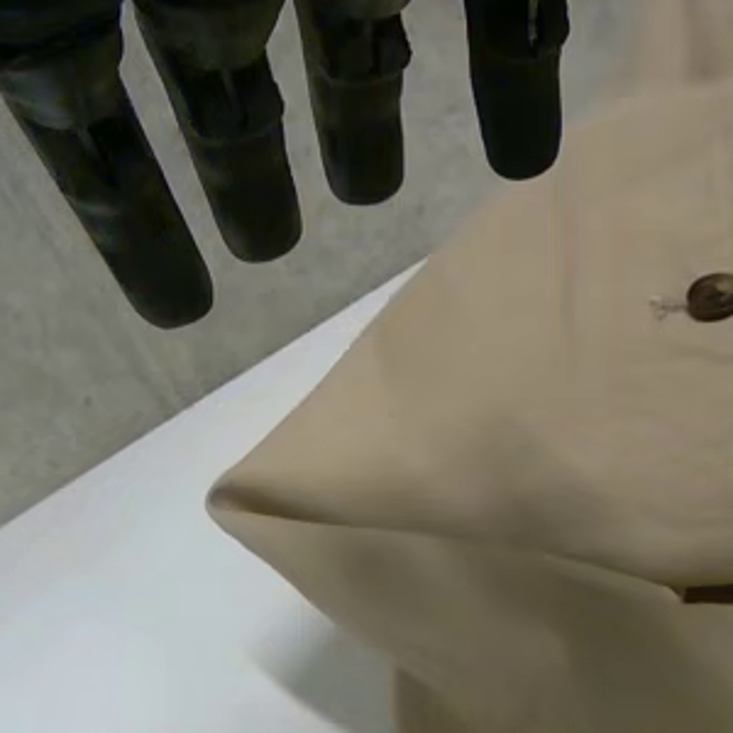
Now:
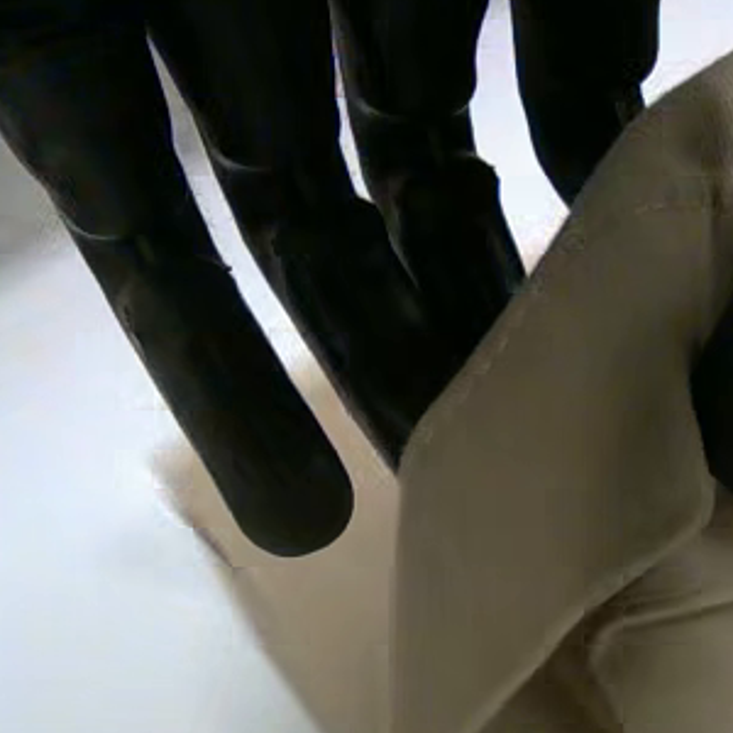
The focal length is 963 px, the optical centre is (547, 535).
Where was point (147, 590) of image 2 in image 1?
out of view
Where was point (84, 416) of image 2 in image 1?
out of view
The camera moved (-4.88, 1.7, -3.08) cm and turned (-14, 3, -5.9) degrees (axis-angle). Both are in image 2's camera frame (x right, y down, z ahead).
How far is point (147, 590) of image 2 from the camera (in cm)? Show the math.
Match in image 1: out of view, so can't triangulate
Depth by eye ≈ 28.8 cm
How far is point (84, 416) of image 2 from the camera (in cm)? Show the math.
Match in image 1: out of view, so can't triangulate
Depth by eye ≈ 36.7 cm
